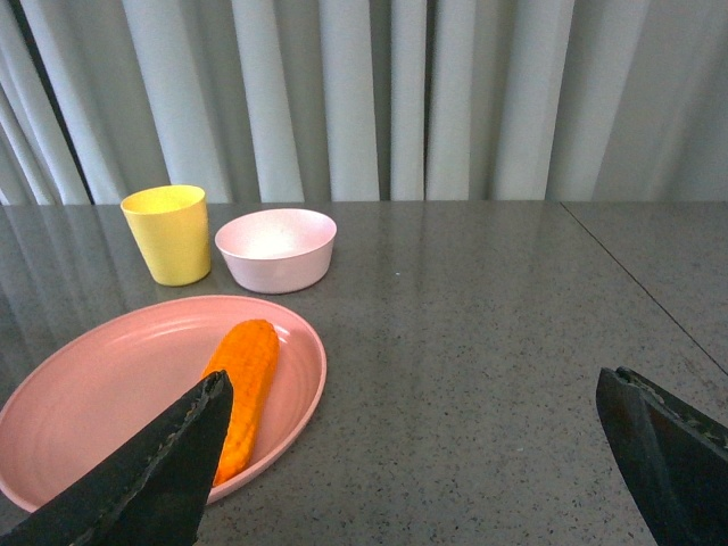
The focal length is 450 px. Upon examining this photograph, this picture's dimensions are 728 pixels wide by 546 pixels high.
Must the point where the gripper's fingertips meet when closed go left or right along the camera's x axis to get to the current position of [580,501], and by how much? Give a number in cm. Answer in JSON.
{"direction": "right", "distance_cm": 11.1}

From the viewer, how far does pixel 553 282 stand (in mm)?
454

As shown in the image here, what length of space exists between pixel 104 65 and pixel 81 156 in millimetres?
125

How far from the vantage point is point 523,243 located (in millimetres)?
533

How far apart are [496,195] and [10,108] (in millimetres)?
667

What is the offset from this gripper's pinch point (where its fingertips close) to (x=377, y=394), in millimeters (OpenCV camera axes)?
(1, 59, 218)

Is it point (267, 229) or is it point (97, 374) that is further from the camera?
point (267, 229)

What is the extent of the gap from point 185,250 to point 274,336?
0.159 m

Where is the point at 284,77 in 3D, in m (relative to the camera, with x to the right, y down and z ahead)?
(-0.102, -0.256, 0.576)

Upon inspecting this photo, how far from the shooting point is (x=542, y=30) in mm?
536

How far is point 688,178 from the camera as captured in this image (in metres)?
0.668

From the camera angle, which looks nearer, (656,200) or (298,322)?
(298,322)

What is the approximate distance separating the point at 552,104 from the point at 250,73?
387 mm

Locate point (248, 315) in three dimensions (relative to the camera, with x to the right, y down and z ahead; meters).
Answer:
(-0.096, 0.031, 0.376)

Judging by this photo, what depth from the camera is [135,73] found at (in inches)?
23.04

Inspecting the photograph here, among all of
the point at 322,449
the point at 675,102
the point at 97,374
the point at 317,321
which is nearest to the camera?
the point at 322,449

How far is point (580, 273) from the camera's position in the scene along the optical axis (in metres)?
0.470

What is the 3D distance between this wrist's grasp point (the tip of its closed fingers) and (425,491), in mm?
183

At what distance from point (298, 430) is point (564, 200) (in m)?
0.568

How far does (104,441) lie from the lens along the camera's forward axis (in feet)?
0.925

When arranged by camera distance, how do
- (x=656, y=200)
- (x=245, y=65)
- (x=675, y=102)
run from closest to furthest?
(x=245, y=65), (x=675, y=102), (x=656, y=200)

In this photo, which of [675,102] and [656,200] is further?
[656,200]

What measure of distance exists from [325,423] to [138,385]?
0.142 metres

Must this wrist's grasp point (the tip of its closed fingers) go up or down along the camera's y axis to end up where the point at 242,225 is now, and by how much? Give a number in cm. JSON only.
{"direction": "up", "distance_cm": 7.9}

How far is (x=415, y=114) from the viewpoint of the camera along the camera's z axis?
587 mm

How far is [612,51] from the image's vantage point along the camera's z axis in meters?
0.553

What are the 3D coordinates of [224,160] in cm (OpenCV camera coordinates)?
(-19.9, -16.8, 64.3)
